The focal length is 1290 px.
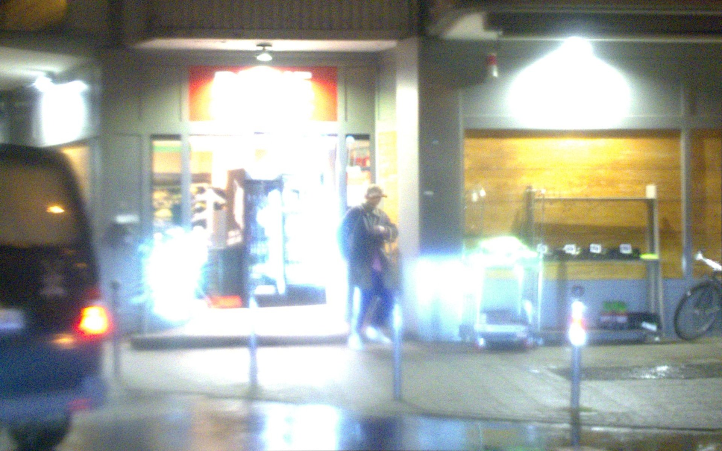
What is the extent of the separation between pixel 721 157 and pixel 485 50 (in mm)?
3052

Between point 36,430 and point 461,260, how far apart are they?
8149 millimetres

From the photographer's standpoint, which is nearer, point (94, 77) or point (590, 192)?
point (590, 192)

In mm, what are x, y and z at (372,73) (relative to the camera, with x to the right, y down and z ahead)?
(171, -1781, 15693)

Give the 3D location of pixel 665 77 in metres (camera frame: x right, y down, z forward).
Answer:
(3.56, -1.65, 14.94)

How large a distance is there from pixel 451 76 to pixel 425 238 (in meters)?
1.86

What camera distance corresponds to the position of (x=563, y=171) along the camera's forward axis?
48.7ft

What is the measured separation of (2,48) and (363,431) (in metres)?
6.06

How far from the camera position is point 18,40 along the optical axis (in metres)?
14.9

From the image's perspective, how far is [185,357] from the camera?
13.6 meters

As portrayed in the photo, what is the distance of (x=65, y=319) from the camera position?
7.11 meters

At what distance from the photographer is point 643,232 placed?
1492cm

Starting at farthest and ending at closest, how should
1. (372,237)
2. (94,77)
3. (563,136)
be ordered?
(94,77)
(563,136)
(372,237)

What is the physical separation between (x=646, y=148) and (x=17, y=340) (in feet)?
31.2

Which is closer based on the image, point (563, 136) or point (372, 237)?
point (372, 237)

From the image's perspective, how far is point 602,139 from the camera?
14842mm

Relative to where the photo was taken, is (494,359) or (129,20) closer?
(494,359)

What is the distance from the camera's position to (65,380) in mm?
7155

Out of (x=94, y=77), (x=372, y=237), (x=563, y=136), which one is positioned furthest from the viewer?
(x=94, y=77)

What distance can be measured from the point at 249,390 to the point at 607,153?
5.64m

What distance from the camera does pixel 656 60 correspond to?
48.9 ft

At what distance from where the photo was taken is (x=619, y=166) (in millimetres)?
14892

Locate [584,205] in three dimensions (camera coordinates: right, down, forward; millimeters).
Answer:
(2611, -177, 14885)
